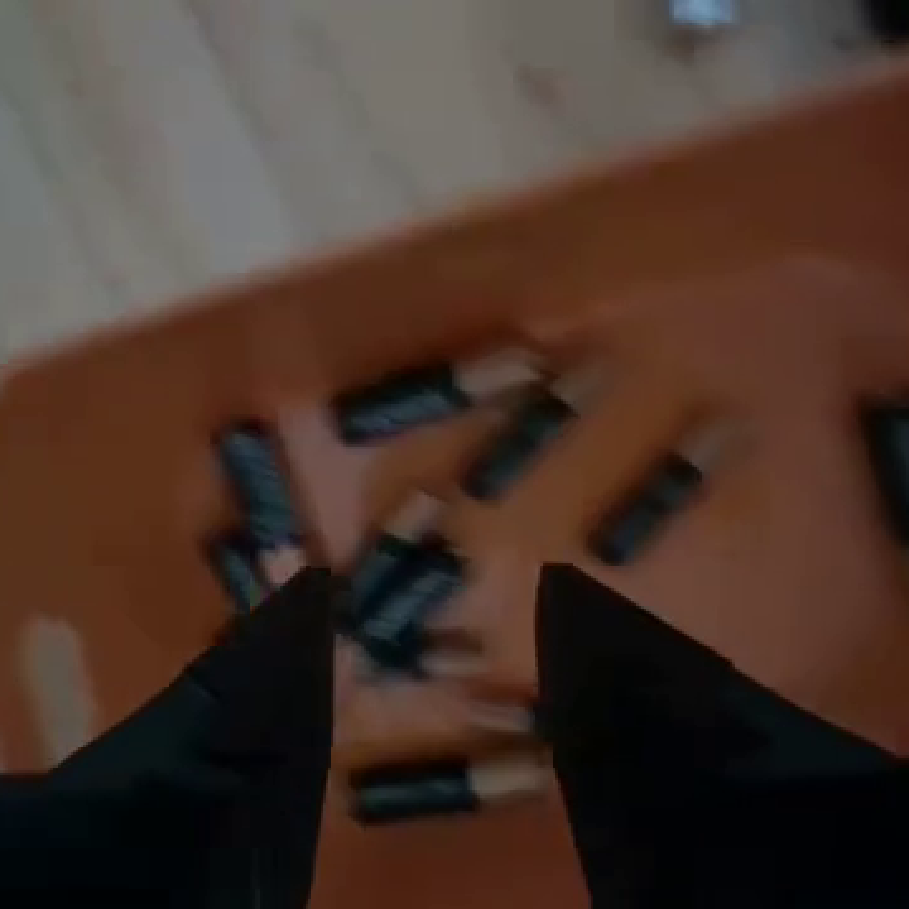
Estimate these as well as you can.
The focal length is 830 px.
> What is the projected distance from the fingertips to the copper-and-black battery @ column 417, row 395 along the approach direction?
About 81 millimetres
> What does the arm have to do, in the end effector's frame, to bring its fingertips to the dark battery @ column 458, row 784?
18 millimetres to the right, 87 millimetres down, 62 millimetres forward
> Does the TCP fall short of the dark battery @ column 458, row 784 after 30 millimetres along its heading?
Yes
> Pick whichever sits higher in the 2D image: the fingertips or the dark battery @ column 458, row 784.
The fingertips
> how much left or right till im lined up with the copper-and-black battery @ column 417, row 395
7 millimetres to the right
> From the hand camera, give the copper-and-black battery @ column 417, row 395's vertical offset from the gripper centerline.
4 millimetres up
